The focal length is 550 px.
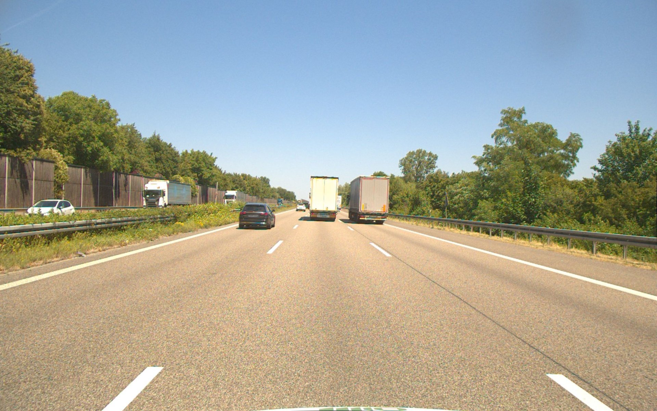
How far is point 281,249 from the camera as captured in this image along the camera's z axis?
737 inches

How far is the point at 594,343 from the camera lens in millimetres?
6296

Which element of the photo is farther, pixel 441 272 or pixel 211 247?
pixel 211 247

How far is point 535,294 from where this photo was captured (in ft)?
32.4

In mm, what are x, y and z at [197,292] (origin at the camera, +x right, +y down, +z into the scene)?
(-2316, 1468, 9410)

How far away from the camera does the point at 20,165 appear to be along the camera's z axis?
52.0m

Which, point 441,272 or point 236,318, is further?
point 441,272

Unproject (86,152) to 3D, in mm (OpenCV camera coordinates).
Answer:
(-30029, -5663, 66914)

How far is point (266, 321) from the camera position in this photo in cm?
731

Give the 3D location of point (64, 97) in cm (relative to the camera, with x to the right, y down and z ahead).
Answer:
(-3330, -1234, 6838)

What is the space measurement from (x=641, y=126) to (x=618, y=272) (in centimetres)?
1857

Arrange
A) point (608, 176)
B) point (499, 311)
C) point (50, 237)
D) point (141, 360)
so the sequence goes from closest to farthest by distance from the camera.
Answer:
point (141, 360) → point (499, 311) → point (50, 237) → point (608, 176)

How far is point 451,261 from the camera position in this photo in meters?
15.7

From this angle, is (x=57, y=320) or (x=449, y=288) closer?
(x=57, y=320)

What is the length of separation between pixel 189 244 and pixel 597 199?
68.8 ft

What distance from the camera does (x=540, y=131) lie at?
45275 mm

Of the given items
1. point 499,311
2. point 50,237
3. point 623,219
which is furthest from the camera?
point 623,219

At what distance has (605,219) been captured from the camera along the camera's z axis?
25.7 m

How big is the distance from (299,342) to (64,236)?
1444 cm

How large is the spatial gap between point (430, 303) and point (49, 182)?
186 ft

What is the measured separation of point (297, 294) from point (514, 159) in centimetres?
3594

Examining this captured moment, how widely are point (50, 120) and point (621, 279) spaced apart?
65.7m

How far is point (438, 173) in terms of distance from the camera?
7876 centimetres
